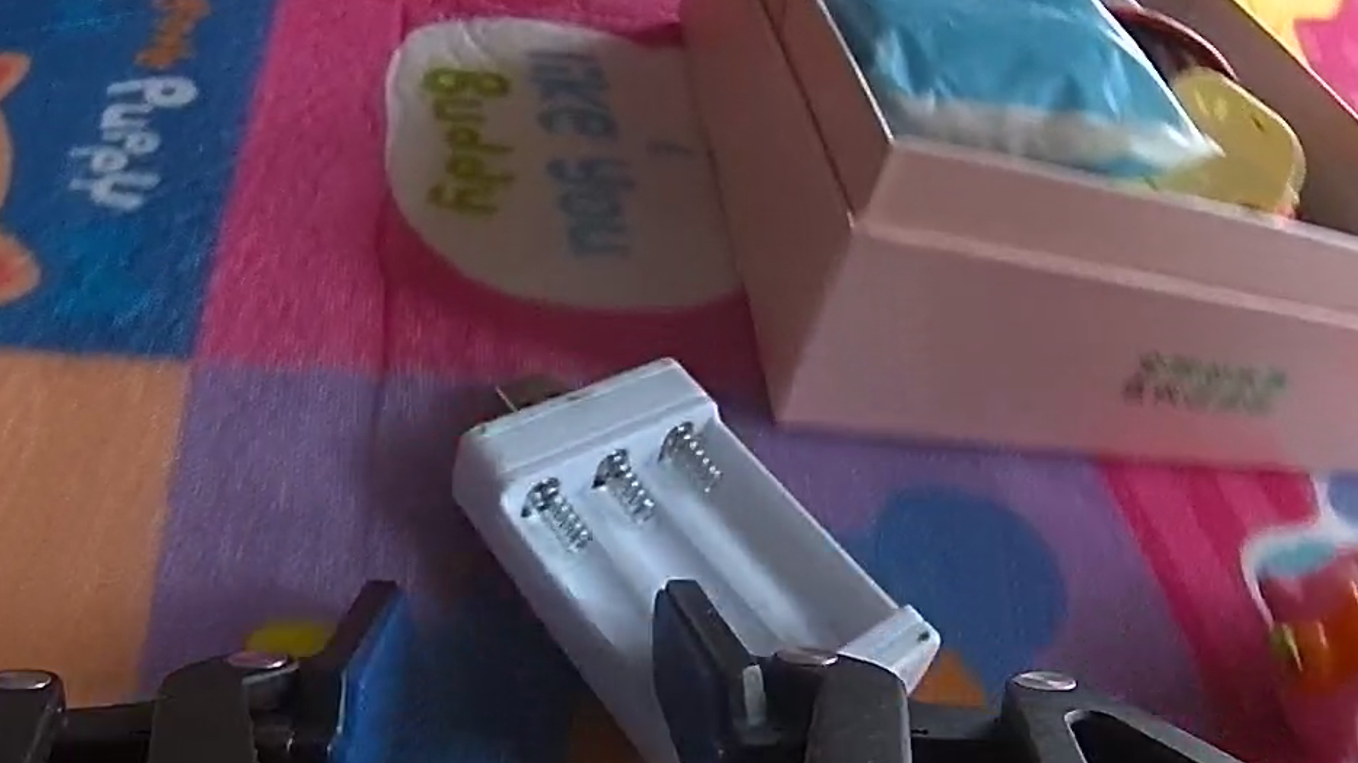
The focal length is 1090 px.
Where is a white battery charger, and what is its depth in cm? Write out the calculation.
Position in the image: (613, 489)
Edge pixels: (566, 652), (785, 488)
Size in pixels = √((785 − 566)² + (652 − 488)²) = 274 px
Actual size ≈ 4.2 cm
Distance = focal length × actual size ÷ size in pixels = 1090 × 4.2 ÷ 274 = 16.7 cm
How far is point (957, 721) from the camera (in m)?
0.09
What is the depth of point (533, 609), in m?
0.16
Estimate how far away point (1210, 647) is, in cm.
18.4
